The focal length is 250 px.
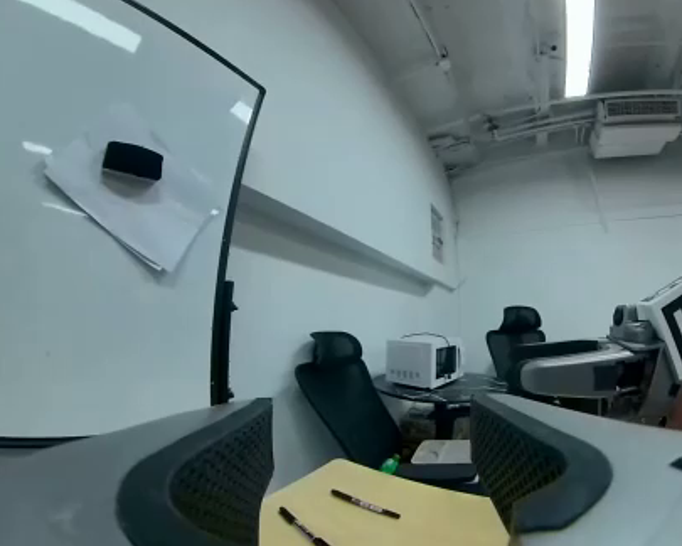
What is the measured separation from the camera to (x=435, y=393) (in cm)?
111.7

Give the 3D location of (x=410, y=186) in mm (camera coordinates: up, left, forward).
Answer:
(694, -538, 1907)

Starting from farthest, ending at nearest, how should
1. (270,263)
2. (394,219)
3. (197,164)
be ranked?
(394,219) > (270,263) > (197,164)

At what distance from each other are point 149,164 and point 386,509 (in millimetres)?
743

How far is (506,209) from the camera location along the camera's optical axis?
2645mm

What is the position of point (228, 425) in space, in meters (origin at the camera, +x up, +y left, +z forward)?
(-0.043, 0.033, 0.064)

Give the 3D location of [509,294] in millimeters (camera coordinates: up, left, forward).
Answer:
(-237, -1877, 2475)

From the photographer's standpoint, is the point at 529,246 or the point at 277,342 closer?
the point at 277,342

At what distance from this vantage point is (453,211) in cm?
303.0

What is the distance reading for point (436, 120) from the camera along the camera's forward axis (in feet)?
7.483

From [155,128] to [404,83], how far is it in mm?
2194

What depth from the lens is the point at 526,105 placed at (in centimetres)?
180.7

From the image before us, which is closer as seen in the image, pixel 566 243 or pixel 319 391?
pixel 319 391

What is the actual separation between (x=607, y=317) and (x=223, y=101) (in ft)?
10.988

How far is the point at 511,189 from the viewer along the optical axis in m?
2.631

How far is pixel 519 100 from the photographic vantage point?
75.08 inches

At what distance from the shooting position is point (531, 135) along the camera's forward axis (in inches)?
94.03

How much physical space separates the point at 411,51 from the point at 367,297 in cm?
191.6

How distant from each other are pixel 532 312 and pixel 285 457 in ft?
5.980

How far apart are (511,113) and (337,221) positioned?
247.8cm

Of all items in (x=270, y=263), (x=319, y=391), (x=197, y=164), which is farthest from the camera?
(x=270, y=263)

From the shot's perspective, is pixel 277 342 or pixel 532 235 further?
pixel 532 235

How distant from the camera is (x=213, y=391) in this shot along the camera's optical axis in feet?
1.661
